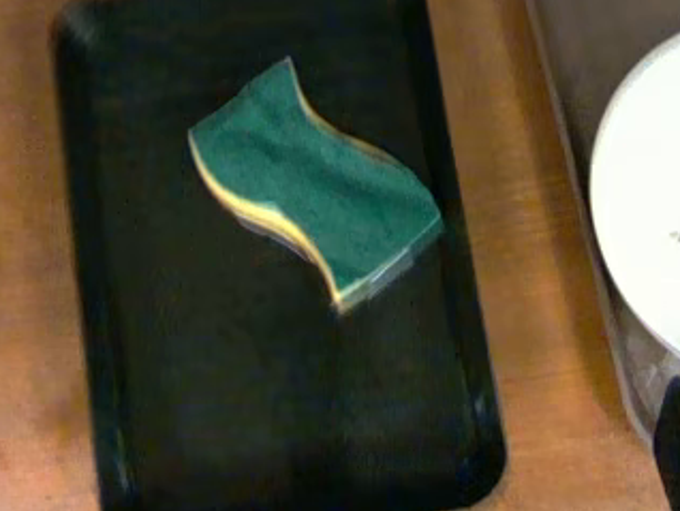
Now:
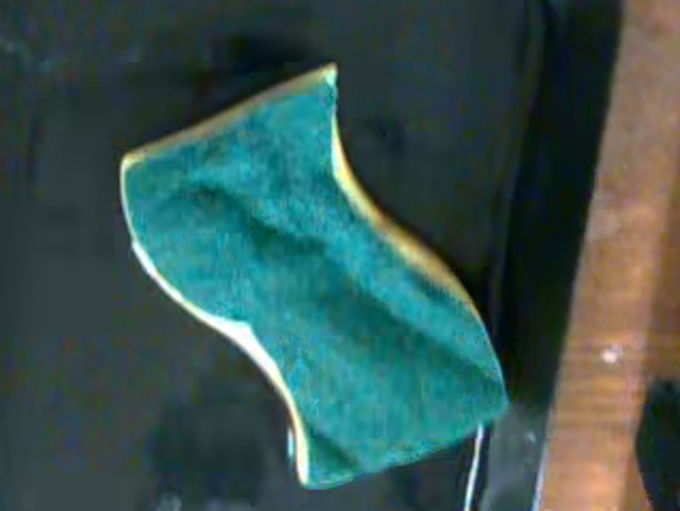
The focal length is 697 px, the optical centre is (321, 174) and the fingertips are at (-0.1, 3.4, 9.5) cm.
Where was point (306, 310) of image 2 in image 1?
[306, 185]
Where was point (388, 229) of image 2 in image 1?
[341, 133]
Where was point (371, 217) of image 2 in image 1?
[328, 127]
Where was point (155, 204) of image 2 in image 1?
[209, 145]
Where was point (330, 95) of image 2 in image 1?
[288, 65]
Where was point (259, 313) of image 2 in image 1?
[280, 192]
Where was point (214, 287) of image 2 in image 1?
[250, 182]
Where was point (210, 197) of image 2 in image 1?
[238, 135]
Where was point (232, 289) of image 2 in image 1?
[260, 181]
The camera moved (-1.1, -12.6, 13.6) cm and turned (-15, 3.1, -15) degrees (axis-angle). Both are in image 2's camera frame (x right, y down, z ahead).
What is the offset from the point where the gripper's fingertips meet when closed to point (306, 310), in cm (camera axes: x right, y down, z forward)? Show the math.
In image 1: (306, 185)
Lens distortion: small
Without the rotation = (306, 185) rotated by (15, -3.1, 15) degrees = (289, -9)
Parallax in y = -9 − 310 = -319 px
Pixels from centre = -9 − 174 = -183 px
Depth = (focal length × move down − pixels from centre × move ahead) / parallax = (697 × (-12.6) − (-183) × 13.6) / (-319) = (-8782.2 − (-2488.8)) / (-319) = -6293.4 / (-319) = 19.7 cm
Right of the camera = (x − centre x) × depth / focal length = (306 − 321) × 19.7 / 697 = -0.4 cm
Down from the camera = (y − centre y) × depth / focal length = (310 − 174) × 19.7 / 697 = 3.8 cm
Offset = (right, down, depth) − fingertips = (-0.4, 3.8, 19.7) − (-0.1, 3.4, 9.5) = (-0.3, 0.4, 10.2) cm
If I closed now, would that point be between the fingertips? no
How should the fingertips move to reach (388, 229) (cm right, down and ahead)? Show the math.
In image 1: (341, 133)
Lens distortion: small
Without the rotation = (341, 133) rotated by (15, -3.1, 15) degrees = (339, -53)
Parallax in y = -53 − 229 = -282 px
Pixels from centre = -53 − 174 = -227 px
Depth = (focal length × move down − pixels from centre × move ahead) / parallax = (697 × (-12.6) − (-227) × 13.6) / (-282) = (-8782.2 − (-3087.2)) / (-282) = -5695 / (-282) = 20.2 cm
Right of the camera = (x − centre x) × depth / focal length = (388 − 321) × 20.2 / 697 = 1.9 cm
Down from the camera = (y − centre y) × depth / focal length = (229 − 174) × 20.2 / 697 = 1.6 cm
Offset = (right, down, depth) − fingertips = (1.9, 1.6, 20.2) − (-0.1, 3.4, 9.5) = (2.0, -1.8, 10.7) cm
If I closed now, would that point be between the fingertips? no
